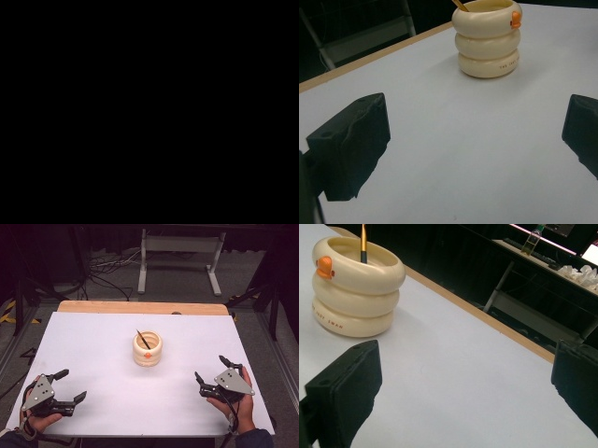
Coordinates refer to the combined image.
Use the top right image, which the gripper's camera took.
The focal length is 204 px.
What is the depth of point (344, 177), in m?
0.066
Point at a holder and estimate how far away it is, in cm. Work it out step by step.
Position in the image: (488, 39)
Opposite edges: (455, 39), (519, 39)
Size in pixels = 519 - 455 = 64 px
Actual size ≈ 9.6 cm
Depth = focal length * actual size / size in pixels = 204 * 9.6 / 64 = 30.6 cm
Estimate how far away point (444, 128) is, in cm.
25.2
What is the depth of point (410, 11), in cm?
181.5
